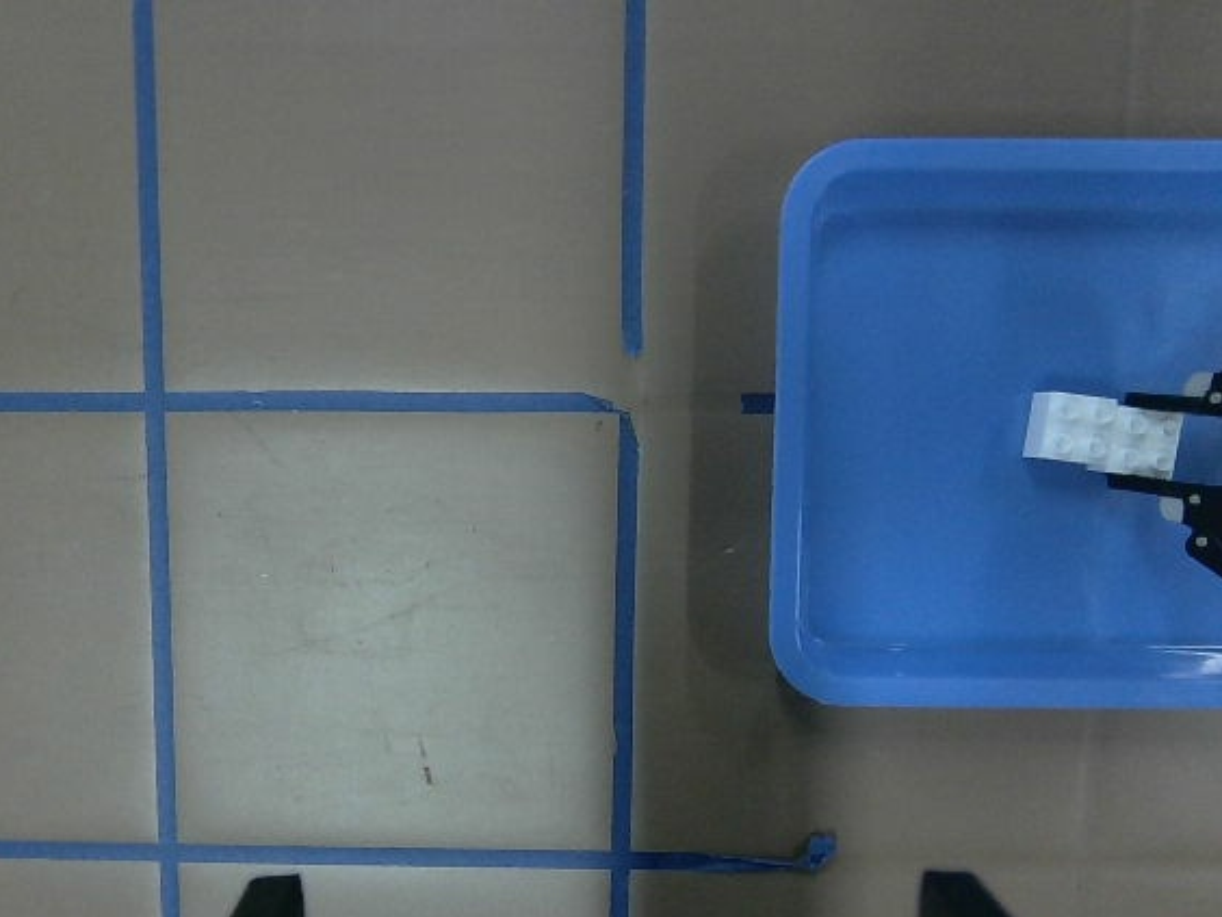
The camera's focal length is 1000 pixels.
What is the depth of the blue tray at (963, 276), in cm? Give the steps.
Actual size ≈ 26.3 cm
Opposite edges: (998, 141), (998, 705)
Apparent size = 705 - 141 = 564 px
Depth = focal length * actual size / apparent size = 1000 * 26.3 / 564 = 46.6 cm
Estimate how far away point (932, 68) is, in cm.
48.4
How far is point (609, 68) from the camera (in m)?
0.489
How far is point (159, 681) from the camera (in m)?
0.528
